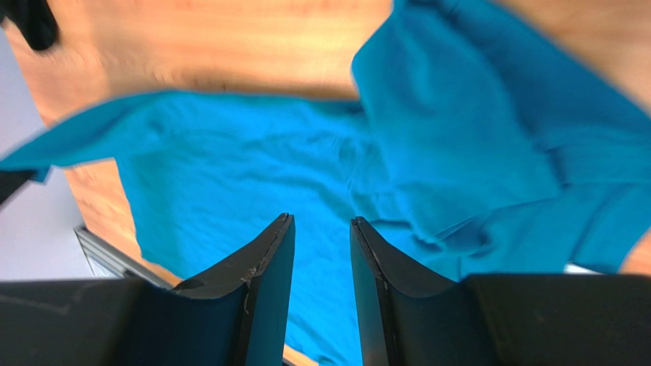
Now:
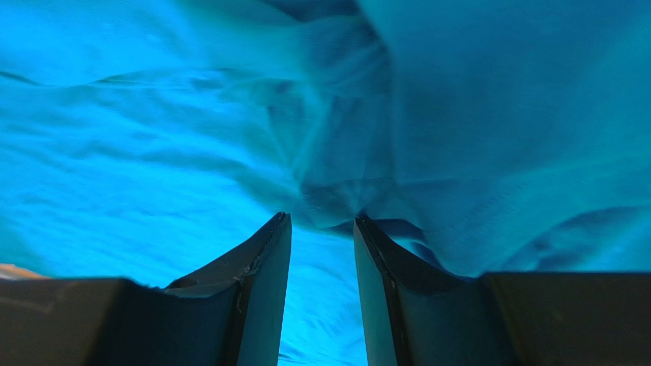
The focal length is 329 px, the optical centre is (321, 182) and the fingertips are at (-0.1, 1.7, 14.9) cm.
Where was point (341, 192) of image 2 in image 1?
[372, 200]
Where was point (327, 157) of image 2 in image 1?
[365, 178]
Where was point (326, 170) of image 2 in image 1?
[364, 185]
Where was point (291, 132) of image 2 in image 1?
[348, 163]
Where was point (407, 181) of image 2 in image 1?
[392, 185]
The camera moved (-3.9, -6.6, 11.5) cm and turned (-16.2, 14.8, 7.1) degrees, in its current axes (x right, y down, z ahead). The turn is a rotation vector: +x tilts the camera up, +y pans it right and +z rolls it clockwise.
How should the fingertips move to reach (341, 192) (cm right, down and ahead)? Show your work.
In image 1: (372, 200)
Lens distortion: small
Corrected for the turn = (372, 200) rotated by (16.2, -14.8, -7.1) degrees = (282, 104)
Disparity in y = 104 - 192 = -88 px
Pixels from centre = 104 - 182 = -78 px
Depth = (focal length * move down - pixels from centre * move ahead) / disparity = (329 * (-6.6) - (-78) * 11.5) / (-88) = (-2171.4 - (-897)) / (-88) = -1274.4 / (-88) = 14.5 cm
Right of the camera = (x - centre x) * depth / focal length = (341 - 321) * 14.5 / 329 = 0.9 cm
Down from the camera = (y - centre y) * depth / focal length = (192 - 182) * 14.5 / 329 = 0.4 cm
From the fingertips = (right, down, depth) - fingertips = (0.9, 0.4, 14.5) - (-0.1, 1.7, 14.9) = (1.0, -1.3, -0.4) cm
Between the fingers? maybe
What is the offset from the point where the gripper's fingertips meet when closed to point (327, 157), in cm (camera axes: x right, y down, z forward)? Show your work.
In image 1: (365, 178)
Lens distortion: small
Corrected for the turn = (365, 178) rotated by (16.2, -14.8, -7.1) degrees = (272, 81)
Disparity in y = 81 - 157 = -76 px
Pixels from centre = 81 - 182 = -101 px
Depth = (focal length * move down - pixels from centre * move ahead) / disparity = (329 * (-6.6) - (-101) * 11.5) / (-76) = (-2171.4 - (-1161.5)) / (-76) = -1009.9 / (-76) = 13.3 cm
Right of the camera = (x - centre x) * depth / focal length = (327 - 321) * 13.3 / 329 = 0.2 cm
Down from the camera = (y - centre y) * depth / focal length = (157 - 182) * 13.3 / 329 = -1.0 cm
From the fingertips = (right, down, depth) - fingertips = (0.2, -1.0, 13.3) - (-0.1, 1.7, 14.9) = (0.3, -2.7, -1.6) cm
Between the fingers? no
